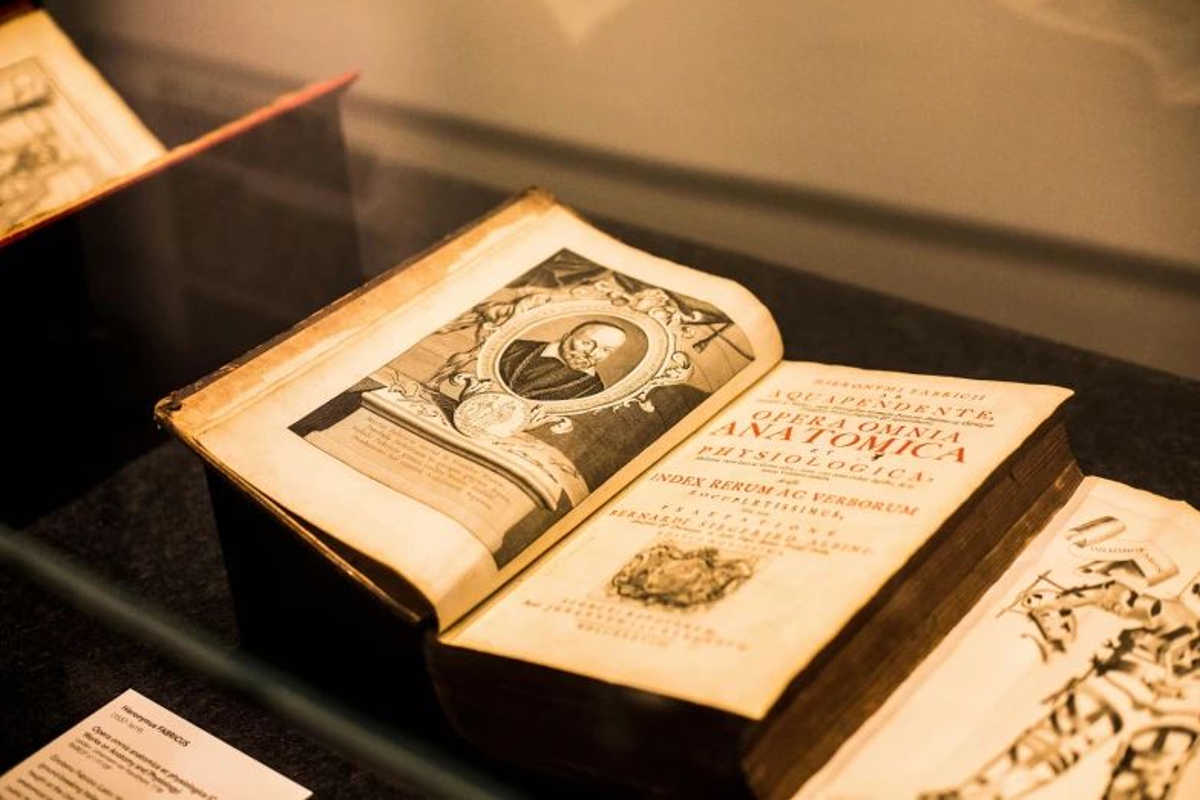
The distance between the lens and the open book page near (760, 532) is 121 cm.
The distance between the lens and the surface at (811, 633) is 111 cm.
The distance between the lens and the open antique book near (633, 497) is 128 cm.
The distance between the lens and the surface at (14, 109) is 170 cm.
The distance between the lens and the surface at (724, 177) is 174 cm.
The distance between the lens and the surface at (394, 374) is 135 cm.
